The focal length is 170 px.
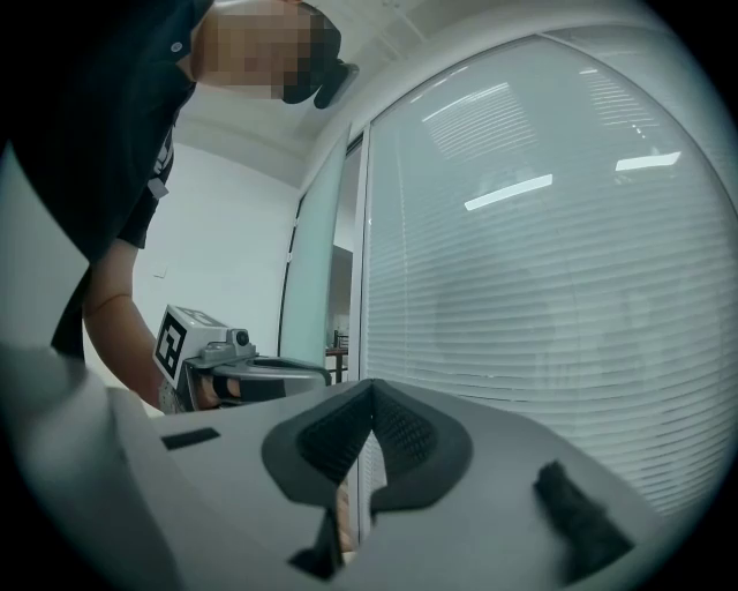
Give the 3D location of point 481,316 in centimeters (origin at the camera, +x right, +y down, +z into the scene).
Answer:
(23.6, 4.7, 33.2)

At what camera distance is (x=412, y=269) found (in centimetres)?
49.0

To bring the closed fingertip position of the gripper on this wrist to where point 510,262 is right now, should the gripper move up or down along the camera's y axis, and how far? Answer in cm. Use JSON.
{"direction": "up", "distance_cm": 12.0}

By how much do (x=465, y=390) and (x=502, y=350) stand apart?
11.7cm

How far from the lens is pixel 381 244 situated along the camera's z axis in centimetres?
60.7

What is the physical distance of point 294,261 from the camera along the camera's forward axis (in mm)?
1201

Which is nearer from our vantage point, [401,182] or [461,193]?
[461,193]

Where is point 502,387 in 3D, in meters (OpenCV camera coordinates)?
(0.257, 0.181, 0.268)

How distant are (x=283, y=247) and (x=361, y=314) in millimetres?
1224

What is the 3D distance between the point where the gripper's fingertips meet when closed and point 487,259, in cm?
37.9

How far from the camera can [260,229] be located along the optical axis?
1341 millimetres

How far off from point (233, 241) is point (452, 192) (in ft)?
5.259

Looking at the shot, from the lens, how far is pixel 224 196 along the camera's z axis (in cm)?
118.0

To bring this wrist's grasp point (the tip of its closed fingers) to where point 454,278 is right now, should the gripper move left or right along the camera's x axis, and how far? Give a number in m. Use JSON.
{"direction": "right", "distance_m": 0.209}

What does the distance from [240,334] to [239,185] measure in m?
1.894

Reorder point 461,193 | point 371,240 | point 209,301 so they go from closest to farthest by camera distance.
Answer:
point 461,193
point 371,240
point 209,301

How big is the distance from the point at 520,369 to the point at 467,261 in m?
0.257

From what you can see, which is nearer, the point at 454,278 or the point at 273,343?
the point at 454,278

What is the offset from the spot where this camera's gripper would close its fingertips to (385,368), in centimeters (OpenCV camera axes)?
(5.3, 16.7, 38.7)

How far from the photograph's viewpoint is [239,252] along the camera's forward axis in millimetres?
1236

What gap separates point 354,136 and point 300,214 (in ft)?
2.574

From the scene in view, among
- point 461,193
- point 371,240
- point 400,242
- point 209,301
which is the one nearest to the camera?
point 461,193

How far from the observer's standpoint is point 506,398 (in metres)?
0.255

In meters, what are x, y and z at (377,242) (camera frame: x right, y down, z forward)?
(0.027, -0.189, 0.619)

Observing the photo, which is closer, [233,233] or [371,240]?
[371,240]

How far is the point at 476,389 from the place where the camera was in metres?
0.304

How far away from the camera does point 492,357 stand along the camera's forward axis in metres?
0.298
